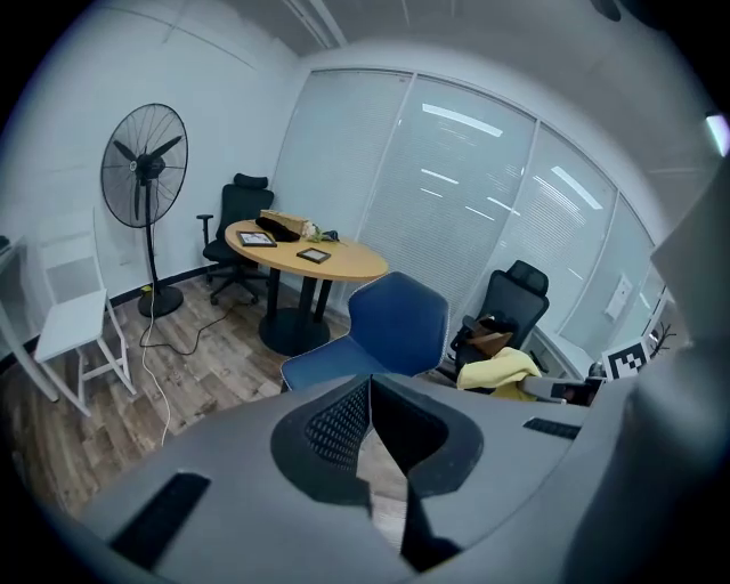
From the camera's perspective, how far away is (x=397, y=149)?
3.510ft

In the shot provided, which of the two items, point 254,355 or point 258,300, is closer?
point 254,355

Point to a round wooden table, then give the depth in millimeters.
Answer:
[305,253], 707 millimeters

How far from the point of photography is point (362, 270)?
2.589 feet

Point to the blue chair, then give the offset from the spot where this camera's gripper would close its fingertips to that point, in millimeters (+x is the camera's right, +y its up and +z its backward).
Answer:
[381, 335], offset (62, -133, -602)

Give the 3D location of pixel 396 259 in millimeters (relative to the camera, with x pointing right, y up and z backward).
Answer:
(251, 261, -1345)

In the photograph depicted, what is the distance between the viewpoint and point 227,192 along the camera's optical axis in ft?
3.950

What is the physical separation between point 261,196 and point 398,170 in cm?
128.2

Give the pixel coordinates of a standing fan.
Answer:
[144, 184]

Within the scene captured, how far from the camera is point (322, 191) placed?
1.344m

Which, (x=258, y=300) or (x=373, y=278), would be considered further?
(x=258, y=300)

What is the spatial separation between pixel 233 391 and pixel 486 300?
1.693m

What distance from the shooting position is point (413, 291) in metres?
0.662

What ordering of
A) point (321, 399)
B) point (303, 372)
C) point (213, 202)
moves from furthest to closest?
point (213, 202) → point (303, 372) → point (321, 399)

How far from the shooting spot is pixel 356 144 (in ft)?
3.728

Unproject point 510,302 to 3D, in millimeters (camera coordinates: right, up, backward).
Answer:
(1043, -77, -1017)

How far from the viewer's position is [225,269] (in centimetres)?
141.9

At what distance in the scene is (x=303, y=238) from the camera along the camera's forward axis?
0.934 metres

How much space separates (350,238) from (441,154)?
0.967m

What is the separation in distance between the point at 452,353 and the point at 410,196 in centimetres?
134.7
